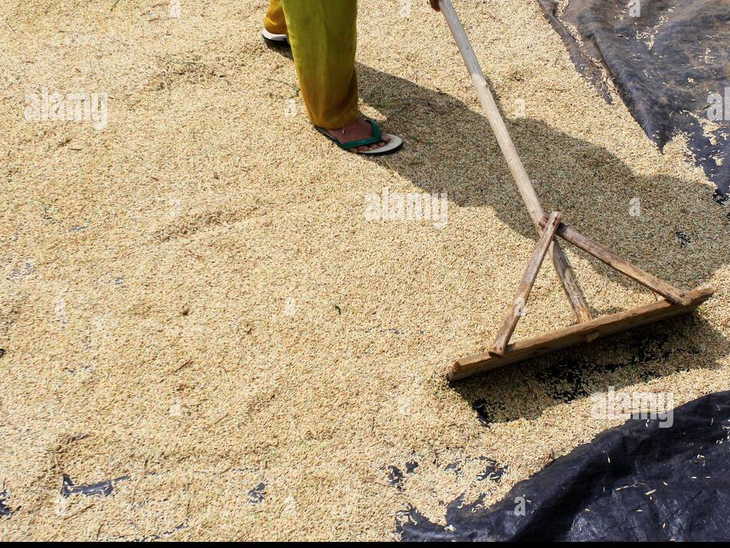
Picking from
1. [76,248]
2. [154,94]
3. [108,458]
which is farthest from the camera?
[154,94]

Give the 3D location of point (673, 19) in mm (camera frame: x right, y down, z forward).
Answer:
(1692, -1394, 3734)

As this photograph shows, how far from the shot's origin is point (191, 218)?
3021 millimetres

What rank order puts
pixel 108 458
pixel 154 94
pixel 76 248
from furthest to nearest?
pixel 154 94 > pixel 76 248 > pixel 108 458

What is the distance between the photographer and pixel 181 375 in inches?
99.5

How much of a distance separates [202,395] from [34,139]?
167 cm

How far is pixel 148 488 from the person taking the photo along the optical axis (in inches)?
89.7

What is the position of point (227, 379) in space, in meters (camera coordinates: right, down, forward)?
(-0.48, 0.36, 2.52)

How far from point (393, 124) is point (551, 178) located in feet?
2.77

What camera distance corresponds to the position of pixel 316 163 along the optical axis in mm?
3263

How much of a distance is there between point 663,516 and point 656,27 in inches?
107

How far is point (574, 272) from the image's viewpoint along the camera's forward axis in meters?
2.80

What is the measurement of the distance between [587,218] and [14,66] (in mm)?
2954

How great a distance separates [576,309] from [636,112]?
1418 millimetres

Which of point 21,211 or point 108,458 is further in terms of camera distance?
point 21,211

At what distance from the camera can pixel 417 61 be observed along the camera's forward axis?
12.4 ft

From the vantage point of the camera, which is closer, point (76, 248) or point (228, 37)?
point (76, 248)

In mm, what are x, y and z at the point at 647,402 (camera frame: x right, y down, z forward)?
(964, 439, 2381)

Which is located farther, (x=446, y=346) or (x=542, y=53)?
(x=542, y=53)

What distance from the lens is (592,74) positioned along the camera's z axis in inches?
142

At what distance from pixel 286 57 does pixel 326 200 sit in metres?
1.11

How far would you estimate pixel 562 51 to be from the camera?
3741mm

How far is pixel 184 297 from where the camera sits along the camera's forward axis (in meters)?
2.75
